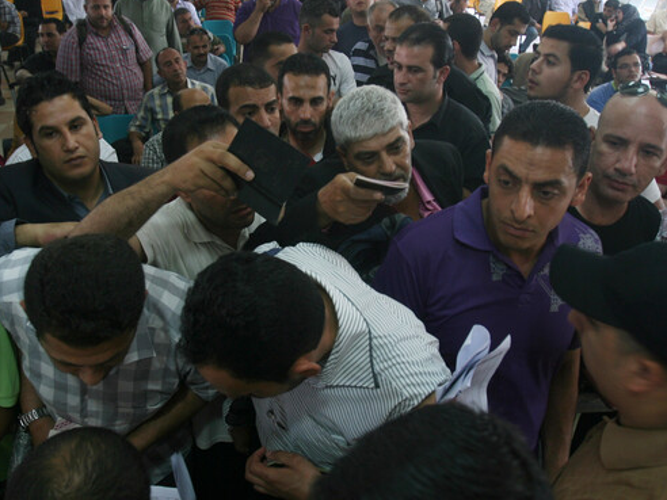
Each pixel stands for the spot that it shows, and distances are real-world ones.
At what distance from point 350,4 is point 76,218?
3.48 metres

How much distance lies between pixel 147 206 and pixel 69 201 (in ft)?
1.61

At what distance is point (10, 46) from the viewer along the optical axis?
7.15 meters

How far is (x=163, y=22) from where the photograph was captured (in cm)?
468

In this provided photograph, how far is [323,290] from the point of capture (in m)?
1.25

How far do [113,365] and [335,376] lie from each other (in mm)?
524

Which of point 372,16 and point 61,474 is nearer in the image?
point 61,474

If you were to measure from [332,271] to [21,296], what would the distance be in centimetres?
77

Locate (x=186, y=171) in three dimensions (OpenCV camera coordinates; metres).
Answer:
(-0.39, -0.21, 1.43)

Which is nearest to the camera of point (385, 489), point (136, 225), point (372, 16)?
point (385, 489)

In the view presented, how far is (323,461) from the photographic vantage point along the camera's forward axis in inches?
53.4

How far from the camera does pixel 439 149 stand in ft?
6.93

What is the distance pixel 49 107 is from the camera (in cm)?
176

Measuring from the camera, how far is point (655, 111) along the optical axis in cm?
202

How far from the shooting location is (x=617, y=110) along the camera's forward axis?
207 centimetres

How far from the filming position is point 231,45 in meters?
6.12

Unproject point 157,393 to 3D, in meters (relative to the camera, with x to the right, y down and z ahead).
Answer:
(-0.46, 0.37, 1.47)

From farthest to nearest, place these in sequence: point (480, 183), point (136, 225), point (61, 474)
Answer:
point (480, 183) > point (136, 225) > point (61, 474)

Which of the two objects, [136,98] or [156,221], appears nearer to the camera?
[156,221]

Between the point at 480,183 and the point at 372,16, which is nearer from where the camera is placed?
the point at 480,183

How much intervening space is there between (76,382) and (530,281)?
47.7 inches

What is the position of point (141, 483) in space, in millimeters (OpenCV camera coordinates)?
(-350, 421, 1023)

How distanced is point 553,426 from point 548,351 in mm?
284
